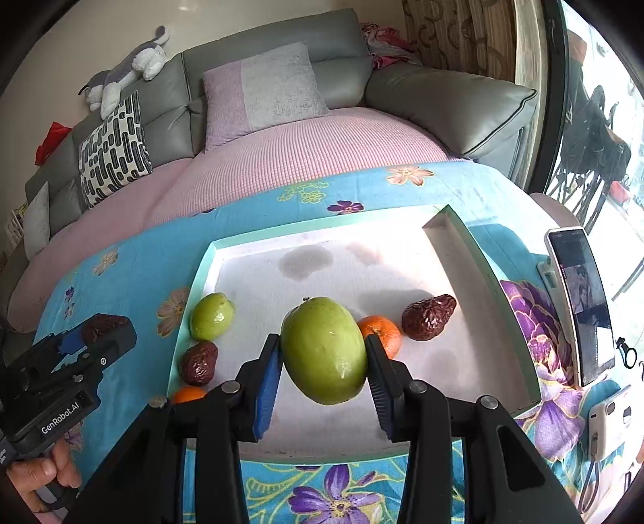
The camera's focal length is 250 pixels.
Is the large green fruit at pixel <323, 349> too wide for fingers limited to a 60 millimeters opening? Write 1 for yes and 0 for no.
0
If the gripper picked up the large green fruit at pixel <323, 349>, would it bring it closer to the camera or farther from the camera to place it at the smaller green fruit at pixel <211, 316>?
farther
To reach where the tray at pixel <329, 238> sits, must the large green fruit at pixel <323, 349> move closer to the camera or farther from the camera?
farther
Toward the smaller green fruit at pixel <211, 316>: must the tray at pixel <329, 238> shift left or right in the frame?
left
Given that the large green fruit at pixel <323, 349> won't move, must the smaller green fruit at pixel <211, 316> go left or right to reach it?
right
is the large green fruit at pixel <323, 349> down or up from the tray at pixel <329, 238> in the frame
down
